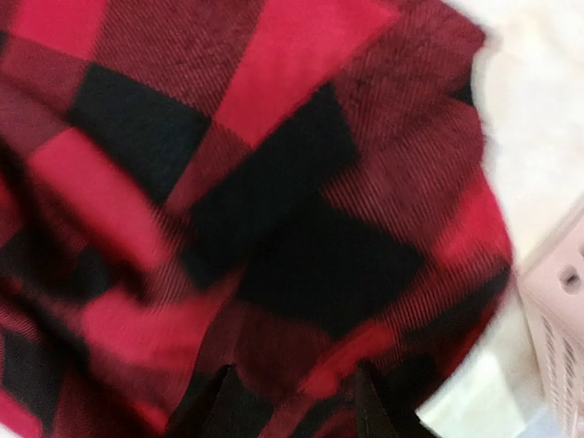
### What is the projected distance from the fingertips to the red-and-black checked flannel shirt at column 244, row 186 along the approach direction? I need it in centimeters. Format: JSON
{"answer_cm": 2}

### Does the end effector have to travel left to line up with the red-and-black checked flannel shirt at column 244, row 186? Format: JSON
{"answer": true}

